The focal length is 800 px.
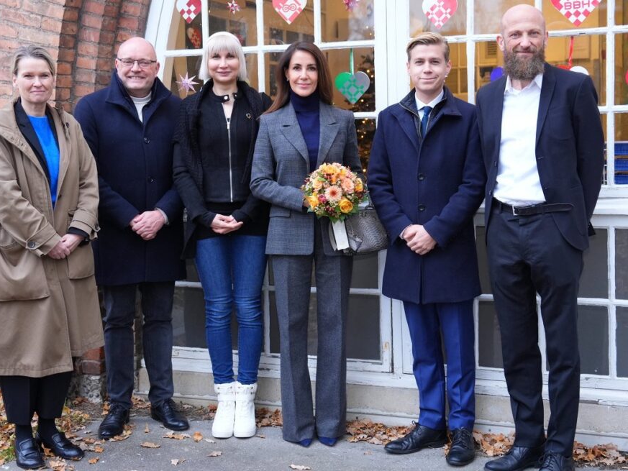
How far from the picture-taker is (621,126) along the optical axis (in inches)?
178

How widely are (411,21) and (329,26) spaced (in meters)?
0.52

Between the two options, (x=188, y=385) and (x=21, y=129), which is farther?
(x=188, y=385)

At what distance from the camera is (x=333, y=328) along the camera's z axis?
4589 mm

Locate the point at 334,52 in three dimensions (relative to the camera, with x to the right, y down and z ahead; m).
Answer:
(0.13, -1.14, 5.01)

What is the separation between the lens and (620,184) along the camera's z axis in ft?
14.9

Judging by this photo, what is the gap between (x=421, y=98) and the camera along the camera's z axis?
4.36 m

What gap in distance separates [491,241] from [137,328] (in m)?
2.66

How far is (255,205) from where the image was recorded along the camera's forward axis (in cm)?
456

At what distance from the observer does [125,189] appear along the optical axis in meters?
4.70

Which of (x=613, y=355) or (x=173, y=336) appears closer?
(x=613, y=355)

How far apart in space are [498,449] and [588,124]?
1836mm

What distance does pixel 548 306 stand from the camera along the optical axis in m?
3.92

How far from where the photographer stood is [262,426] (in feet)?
16.2

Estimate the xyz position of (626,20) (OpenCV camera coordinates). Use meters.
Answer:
(1.74, -1.20, 4.47)

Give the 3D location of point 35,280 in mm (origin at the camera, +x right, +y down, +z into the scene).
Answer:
(-1423, 232, 4116)

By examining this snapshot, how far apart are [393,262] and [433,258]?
0.24 m

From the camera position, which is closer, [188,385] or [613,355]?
[613,355]

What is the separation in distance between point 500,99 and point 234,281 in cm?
187

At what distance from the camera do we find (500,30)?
4.49 meters

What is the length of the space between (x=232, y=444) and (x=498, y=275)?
1846 millimetres
